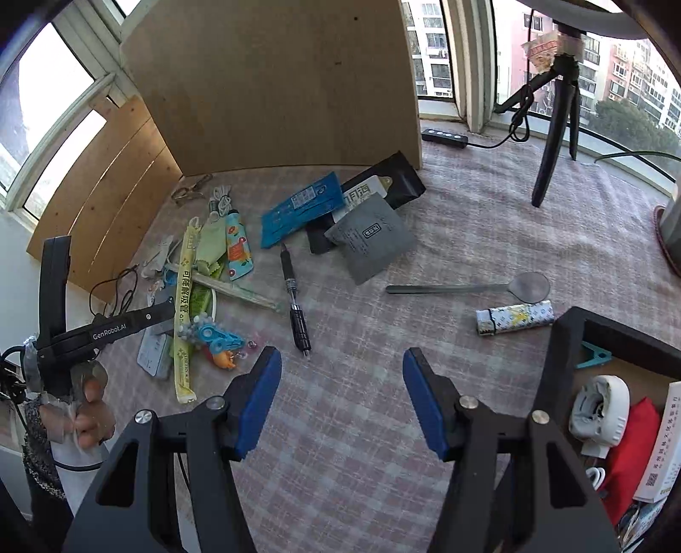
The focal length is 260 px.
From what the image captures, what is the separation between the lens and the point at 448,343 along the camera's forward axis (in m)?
0.21

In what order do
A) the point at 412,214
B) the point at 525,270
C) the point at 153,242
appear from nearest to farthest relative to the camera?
the point at 525,270, the point at 412,214, the point at 153,242

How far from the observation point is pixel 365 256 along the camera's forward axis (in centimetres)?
25.8

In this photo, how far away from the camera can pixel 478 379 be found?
0.19 metres

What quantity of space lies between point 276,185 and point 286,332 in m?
0.23

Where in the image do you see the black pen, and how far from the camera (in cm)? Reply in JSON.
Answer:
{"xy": [295, 304], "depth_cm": 26.6}

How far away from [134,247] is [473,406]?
2.164 feet

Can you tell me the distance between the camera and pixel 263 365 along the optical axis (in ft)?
0.32

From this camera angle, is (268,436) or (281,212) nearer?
(268,436)

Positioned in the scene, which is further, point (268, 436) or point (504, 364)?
point (268, 436)

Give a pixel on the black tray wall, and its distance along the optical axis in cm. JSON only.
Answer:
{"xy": [558, 374], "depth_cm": 14.1}

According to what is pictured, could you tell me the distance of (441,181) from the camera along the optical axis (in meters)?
0.29

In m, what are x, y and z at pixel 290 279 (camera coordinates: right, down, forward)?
(-0.055, -0.004, 0.279)

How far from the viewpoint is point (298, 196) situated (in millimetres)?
329

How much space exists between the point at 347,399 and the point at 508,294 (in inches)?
7.09

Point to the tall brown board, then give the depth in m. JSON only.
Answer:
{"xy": [273, 85], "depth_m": 0.264}

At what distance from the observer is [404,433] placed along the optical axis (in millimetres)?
193

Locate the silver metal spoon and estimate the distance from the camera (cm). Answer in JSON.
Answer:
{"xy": [468, 288], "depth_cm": 22.7}

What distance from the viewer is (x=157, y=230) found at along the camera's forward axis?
1.486ft

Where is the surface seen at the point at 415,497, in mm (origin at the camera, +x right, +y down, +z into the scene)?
(63, 184, 163)

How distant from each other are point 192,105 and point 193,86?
44mm
